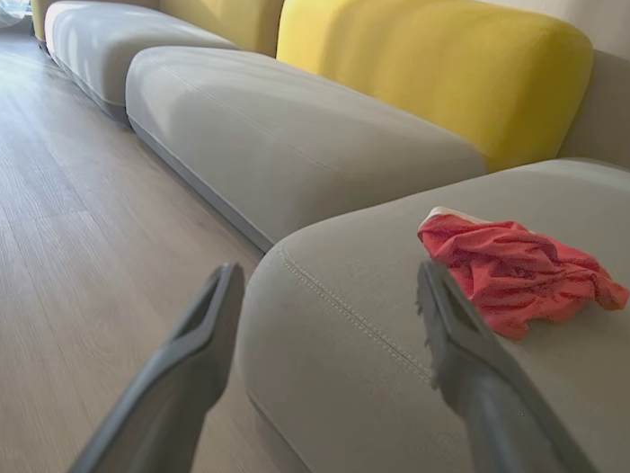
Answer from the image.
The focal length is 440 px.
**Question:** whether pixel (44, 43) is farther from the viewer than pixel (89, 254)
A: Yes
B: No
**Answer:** A

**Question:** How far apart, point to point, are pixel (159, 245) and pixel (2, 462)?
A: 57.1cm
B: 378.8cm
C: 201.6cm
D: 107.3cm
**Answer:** A

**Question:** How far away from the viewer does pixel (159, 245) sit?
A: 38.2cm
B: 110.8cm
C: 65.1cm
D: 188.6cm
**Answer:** B

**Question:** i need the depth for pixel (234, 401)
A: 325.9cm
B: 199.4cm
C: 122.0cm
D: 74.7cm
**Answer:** D

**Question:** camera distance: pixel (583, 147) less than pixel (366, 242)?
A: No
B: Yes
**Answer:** A

